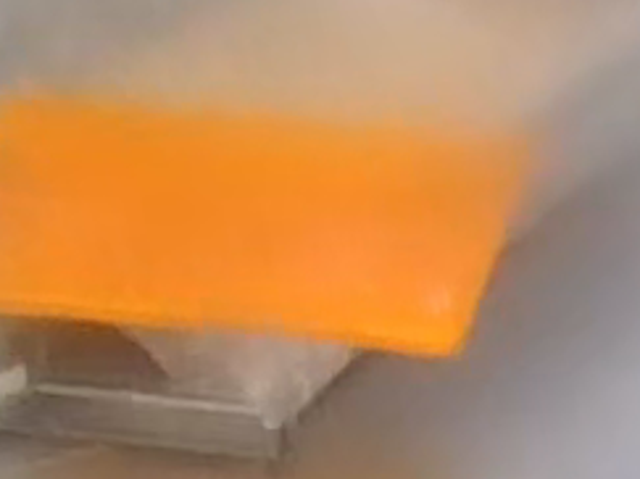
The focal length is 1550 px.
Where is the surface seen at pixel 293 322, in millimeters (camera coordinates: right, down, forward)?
(-8, 26, 476)

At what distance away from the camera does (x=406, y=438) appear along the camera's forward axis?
577 millimetres

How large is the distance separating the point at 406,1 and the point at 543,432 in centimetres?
20.1

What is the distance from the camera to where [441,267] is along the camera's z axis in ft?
1.614

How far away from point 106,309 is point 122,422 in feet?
0.341

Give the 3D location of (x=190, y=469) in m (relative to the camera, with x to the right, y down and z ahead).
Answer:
(-0.048, 0.085, 0.572)

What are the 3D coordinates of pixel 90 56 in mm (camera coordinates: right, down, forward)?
(-91, -73, 626)

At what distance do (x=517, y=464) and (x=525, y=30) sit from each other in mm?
198

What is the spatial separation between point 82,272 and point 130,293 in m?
0.018

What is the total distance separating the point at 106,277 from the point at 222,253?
0.038 m

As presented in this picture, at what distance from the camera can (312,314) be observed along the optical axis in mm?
475

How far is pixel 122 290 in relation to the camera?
0.483 metres

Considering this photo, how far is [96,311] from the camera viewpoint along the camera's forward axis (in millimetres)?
482

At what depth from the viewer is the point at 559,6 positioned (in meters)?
0.667

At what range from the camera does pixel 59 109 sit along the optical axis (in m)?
0.555

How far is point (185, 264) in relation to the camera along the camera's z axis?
48.9 centimetres

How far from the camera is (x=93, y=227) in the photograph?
0.508m
